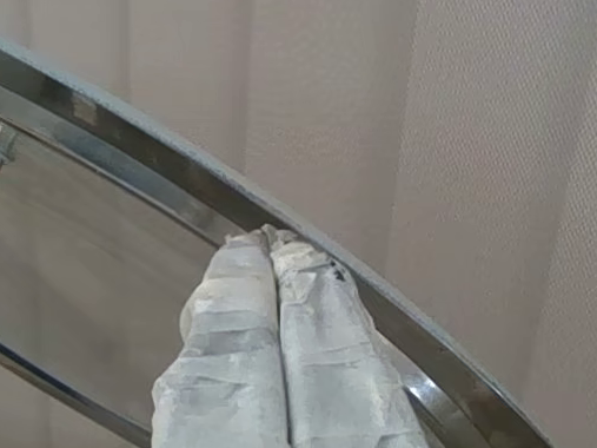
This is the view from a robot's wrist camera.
Camera-to-pixel x=375, y=63 range, in cm?
Answer:
33.8
Find the distance between pixel x=278, y=157 and pixel x=439, y=268. I need it in cm.
Answer:
9.3
Distance of pixel x=594, y=245 from camera < 50 centimetres? (Y/N)
Answer:
Y
What's the range from the camera to pixel x=439, y=268, in cm?
Answer:
34.7
I want to know how far pixel x=278, y=157 is from the camera. I need it in cm.
Answer:
37.2
Depth reading at pixel x=528, y=277, in cm?
Answer:
32.9
